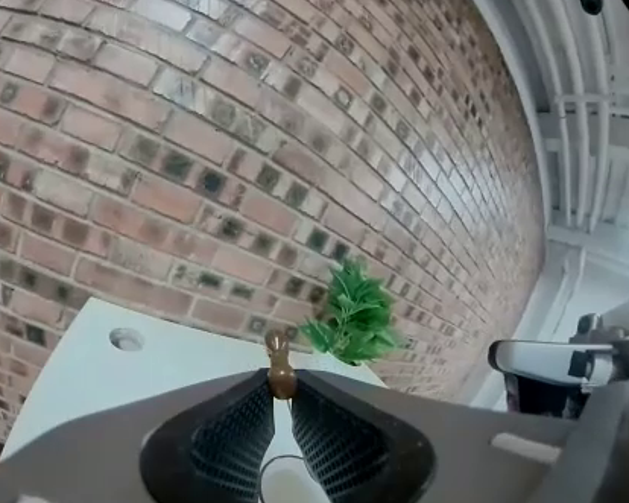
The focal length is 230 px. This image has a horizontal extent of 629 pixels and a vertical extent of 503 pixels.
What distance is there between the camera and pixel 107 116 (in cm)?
25.2

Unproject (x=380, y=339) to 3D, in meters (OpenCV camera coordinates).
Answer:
(0.153, 0.197, 0.496)

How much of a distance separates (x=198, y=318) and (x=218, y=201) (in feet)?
0.807

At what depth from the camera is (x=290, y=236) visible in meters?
0.486

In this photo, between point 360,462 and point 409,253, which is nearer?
point 360,462

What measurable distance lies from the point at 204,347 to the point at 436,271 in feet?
2.688

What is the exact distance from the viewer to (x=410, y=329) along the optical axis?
86.2cm

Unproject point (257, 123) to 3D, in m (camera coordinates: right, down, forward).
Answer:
(-0.099, -0.239, 0.388)

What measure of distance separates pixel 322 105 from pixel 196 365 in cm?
55.9

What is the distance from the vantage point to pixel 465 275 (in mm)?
996

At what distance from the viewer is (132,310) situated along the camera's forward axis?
0.349 meters

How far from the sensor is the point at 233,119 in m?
0.363

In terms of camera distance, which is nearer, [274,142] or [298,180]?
[274,142]

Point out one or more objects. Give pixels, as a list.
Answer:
- cup [300,494]

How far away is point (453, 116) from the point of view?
675 mm

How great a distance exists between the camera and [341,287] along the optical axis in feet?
1.649

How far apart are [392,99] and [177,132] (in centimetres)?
51.5

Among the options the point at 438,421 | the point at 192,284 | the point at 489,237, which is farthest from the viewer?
the point at 489,237
